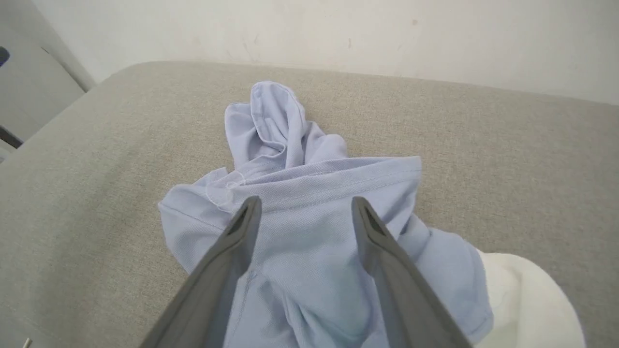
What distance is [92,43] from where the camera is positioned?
754mm

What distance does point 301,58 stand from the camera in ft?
1.93

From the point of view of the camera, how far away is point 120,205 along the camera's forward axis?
269 millimetres

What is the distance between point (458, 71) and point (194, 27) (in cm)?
64.7

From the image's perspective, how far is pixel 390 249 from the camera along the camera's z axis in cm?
7.7

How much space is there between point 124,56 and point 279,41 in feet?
1.89

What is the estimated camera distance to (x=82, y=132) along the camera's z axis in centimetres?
36.4

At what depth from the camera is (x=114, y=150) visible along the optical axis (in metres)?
0.32

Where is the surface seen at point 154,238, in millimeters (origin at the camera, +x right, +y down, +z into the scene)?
(-157, 66, 242)

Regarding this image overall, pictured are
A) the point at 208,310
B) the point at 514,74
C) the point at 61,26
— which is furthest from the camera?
the point at 61,26

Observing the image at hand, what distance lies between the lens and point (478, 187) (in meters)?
0.24

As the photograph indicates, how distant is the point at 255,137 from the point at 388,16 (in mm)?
389

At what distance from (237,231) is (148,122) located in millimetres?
357

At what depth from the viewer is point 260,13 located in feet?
1.73

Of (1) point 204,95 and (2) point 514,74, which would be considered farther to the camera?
(2) point 514,74

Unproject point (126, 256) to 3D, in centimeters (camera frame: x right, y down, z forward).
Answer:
(-18.3, 8.3, 23.6)

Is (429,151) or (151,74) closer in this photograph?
(429,151)

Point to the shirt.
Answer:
(314, 183)
